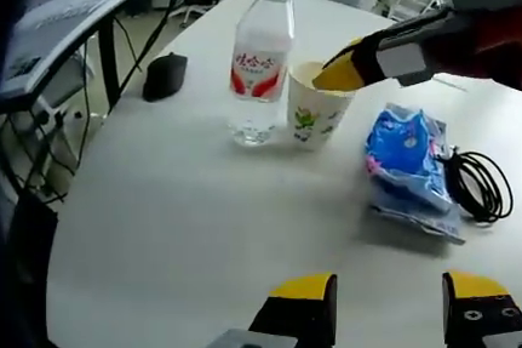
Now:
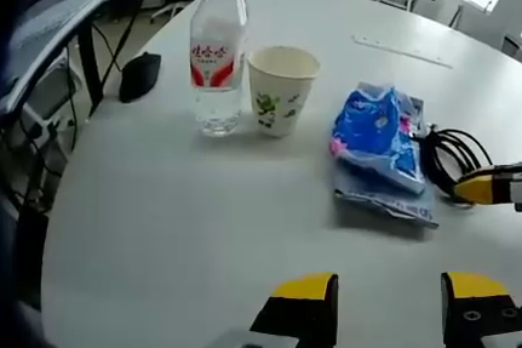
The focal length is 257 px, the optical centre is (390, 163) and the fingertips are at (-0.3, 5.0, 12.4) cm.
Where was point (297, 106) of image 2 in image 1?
[335, 122]
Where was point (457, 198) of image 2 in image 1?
[478, 217]
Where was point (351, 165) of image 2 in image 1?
[386, 183]
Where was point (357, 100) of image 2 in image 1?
[387, 119]
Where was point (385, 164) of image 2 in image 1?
[419, 184]
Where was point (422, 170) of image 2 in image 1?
[447, 190]
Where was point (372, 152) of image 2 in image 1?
[406, 171]
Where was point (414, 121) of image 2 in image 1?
[438, 143]
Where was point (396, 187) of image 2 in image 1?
[426, 205]
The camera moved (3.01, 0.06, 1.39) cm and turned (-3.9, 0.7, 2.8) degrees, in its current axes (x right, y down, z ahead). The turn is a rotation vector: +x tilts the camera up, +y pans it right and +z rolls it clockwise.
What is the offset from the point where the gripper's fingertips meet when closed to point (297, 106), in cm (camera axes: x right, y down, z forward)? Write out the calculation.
Match in image 1: (335, 122)
Lens distortion: too large to triangulate
Depth ≈ 24.0 cm
Right of the camera ≈ -9.3 cm
Down from the camera ≈ -5.7 cm
From the fingertips = (right, down, depth) - fingertips = (-9.3, -5.7, 24.0) - (-0.3, 5.0, 12.4) = (-9.0, -10.7, 11.6) cm
Between the fingers? no
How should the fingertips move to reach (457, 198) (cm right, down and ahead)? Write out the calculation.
Match in image 1: (478, 217)
Lens distortion: too large to triangulate
Depth ≈ 29.5 cm
Right of the camera ≈ 7.9 cm
Down from the camera ≈ 4.1 cm
From the fingertips = (right, down, depth) - fingertips = (7.9, 4.1, 29.5) - (-0.3, 5.0, 12.4) = (8.2, -0.9, 17.1) cm
Between the fingers? no
